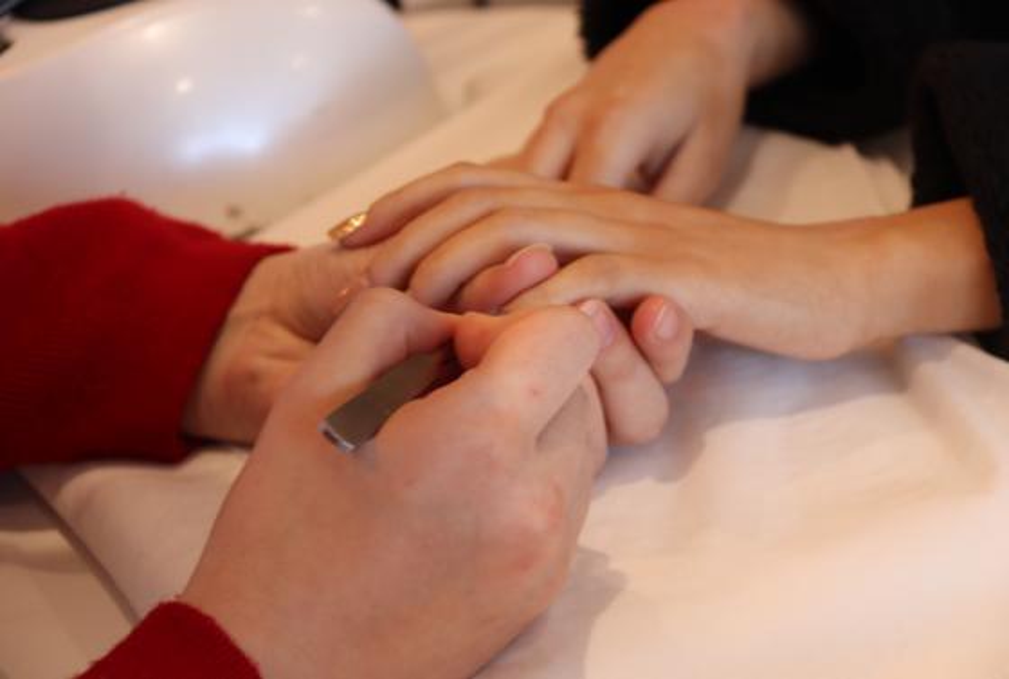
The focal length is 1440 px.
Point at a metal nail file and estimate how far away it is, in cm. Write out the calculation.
Location: (388, 397)
Opposite edges: (328, 438), (453, 353)
Apparent size = sqrt((453 - 328)^2 + (438 - 353)^2) = 151 px
Real size ≈ 4.2 cm
Distance = focal length * real size / apparent size = 1440 * 4.2 / 151 = 40.1 cm
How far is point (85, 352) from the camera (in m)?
0.505
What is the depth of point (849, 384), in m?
0.486
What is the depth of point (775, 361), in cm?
49.8
